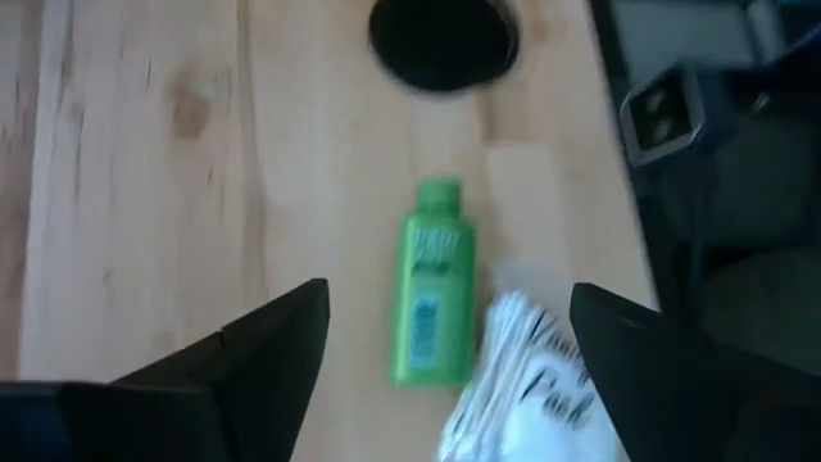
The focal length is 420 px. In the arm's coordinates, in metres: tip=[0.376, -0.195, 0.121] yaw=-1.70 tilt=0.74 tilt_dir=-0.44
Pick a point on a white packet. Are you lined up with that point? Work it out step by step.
White packet: pixel (533, 384)
Where the gripper would land if lowered straight down: (378, 344)
Gap right in the picture: about 0.068 m
Gap up in the picture: about -0.018 m
Picture right, in the arm's axes = (cos(yaw), sin(yaw)) = (cos(-1.70), sin(-1.70)) = (-0.129, -0.992)
Picture up, in the arm's axes = (-sin(yaw), cos(yaw)) = (0.992, -0.129)
Move = gap right * picture right + gap up * picture up = 0.068 * (-0.129, -0.992) + (-0.018) * (0.992, -0.129) = (-0.027, -0.065) m
Goal = tip + move = (0.376, -0.195) + (-0.027, -0.065) = (0.349, -0.260) m
Distance to move = sqrt((-0.027)^2 + (-0.065)^2) = 0.070 m
Lined up (within 0.02 m)? 0.070 >= 0.02, so no
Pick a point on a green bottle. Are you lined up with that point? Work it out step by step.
Green bottle: pixel (434, 304)
Where the gripper would land if lowered straight down: (378, 344)
Gap right in the picture: about 0.019 m
Gap up in the picture: about 0.016 m
Picture right, in the arm's axes = (cos(yaw), sin(yaw)) = (cos(-1.70), sin(-1.70)) = (-0.129, -0.992)
Picture up, in the arm's axes = (-sin(yaw), cos(yaw)) = (0.992, -0.129)
Move = gap right * picture right + gap up * picture up = 0.019 * (-0.129, -0.992) + 0.016 * (0.992, -0.129) = (0.013, -0.021) m
Goal = tip + move = (0.376, -0.195) + (0.013, -0.021) = (0.389, -0.216) m
Distance to move = sqrt(0.013^2 + (-0.021)^2) = 0.025 m
Lined up (within 0.02 m)? 0.025 >= 0.02, so no
